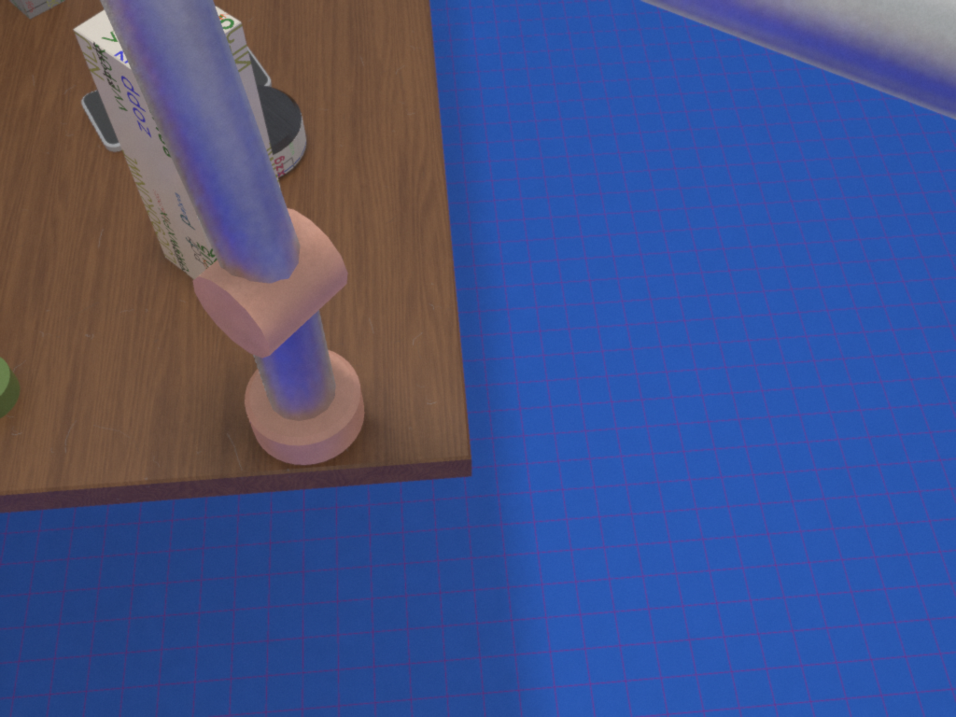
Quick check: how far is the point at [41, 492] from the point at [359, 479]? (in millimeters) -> 210
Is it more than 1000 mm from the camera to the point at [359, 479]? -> No
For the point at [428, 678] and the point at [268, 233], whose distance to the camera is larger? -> point at [428, 678]
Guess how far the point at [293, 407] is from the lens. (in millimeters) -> 664
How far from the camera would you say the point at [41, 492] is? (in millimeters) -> 692
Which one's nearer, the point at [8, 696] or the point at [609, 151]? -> point at [8, 696]
